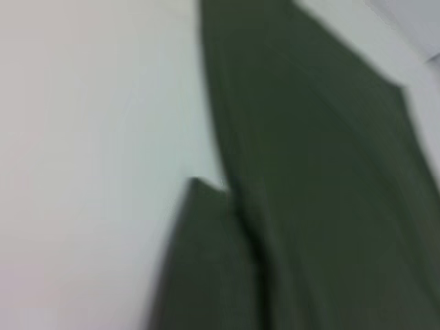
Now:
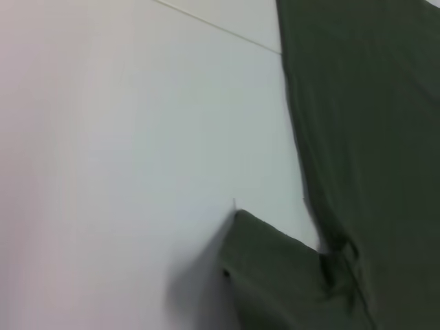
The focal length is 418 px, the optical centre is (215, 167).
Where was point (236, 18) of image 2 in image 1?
out of view
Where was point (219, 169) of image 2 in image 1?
[136, 109]
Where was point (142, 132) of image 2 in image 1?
[61, 55]
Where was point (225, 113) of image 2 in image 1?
[147, 62]
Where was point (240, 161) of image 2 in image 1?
[158, 108]
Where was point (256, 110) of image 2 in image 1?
[178, 69]
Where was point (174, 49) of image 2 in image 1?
out of view
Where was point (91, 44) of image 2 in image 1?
out of view
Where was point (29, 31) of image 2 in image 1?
out of view
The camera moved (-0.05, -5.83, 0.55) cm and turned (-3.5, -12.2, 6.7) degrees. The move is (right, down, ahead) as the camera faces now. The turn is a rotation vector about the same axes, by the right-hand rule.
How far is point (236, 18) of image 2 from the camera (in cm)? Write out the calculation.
Match in image 1: out of view, so can't triangulate
Estimated depth ≈ 39.3 cm
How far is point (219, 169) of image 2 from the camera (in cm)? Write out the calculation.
Match in image 1: (136, 109)
Lens distortion: small
Without the rotation = (136, 109) rotated by (3.5, 12.2, -6.7) degrees = (218, 88)
Shift in y = 88 − 169 = -81 px
Pixels from centre = 88 − 167 = -79 px
Depth = (focal length × move down − pixels from centre × move ahead) ÷ shift = (418 × (-5.83) − (-79) × 0.55) ÷ (-81) = (-2436.94 − (-43.45)) ÷ (-81) = -2393.49 ÷ (-81) = 29.5 cm
